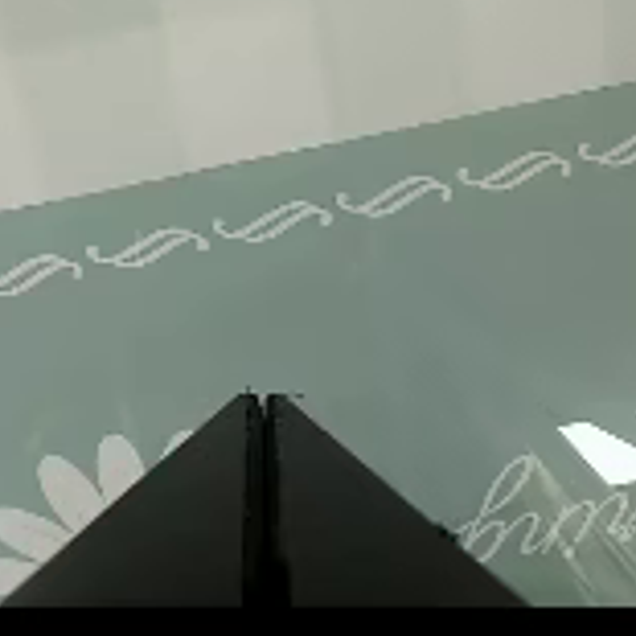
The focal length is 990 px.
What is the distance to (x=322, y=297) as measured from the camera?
0.286 metres

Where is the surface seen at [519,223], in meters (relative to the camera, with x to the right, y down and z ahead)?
(0.058, -0.028, 0.289)

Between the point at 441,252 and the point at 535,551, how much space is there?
112mm

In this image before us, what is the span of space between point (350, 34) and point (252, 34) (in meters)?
0.026

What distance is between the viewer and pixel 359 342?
29.3cm

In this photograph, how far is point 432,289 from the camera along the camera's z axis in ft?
0.956

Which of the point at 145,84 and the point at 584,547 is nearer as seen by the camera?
the point at 145,84

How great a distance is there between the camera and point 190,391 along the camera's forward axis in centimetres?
28.9

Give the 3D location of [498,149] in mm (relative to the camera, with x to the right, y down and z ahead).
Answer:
(51, -48, 280)

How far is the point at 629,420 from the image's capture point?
1.050 ft

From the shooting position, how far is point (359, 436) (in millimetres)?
305

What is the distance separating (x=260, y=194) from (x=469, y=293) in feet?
0.229

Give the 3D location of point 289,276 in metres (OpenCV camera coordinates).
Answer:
(-0.008, -0.012, 0.282)

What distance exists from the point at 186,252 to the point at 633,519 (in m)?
0.175

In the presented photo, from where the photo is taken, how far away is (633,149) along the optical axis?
287mm

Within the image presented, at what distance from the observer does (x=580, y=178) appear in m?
0.287

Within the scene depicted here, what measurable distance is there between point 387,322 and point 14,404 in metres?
0.111

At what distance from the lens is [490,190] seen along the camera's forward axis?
0.283 metres

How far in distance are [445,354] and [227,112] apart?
0.098 meters

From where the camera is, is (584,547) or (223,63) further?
(584,547)
